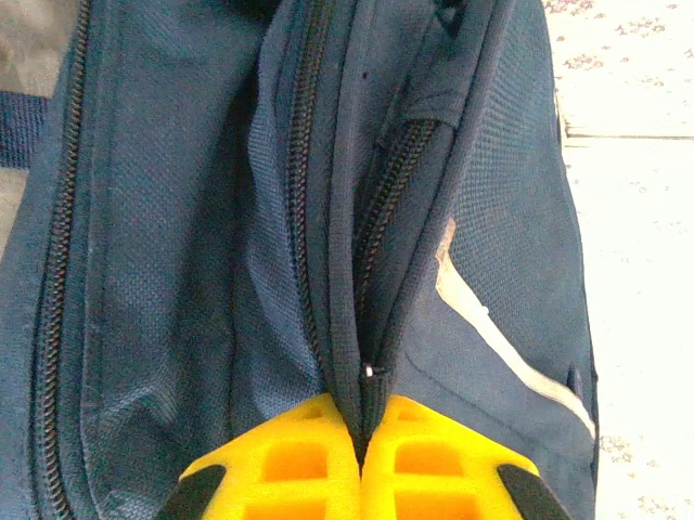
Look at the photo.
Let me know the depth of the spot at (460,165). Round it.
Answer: 8 cm.
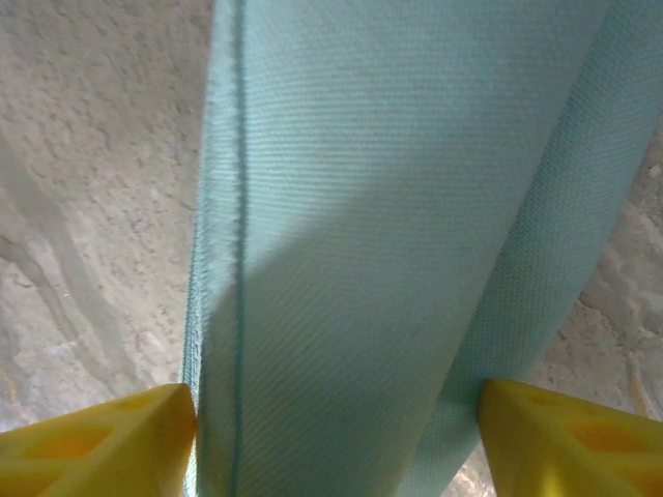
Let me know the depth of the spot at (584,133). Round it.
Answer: 9 cm.
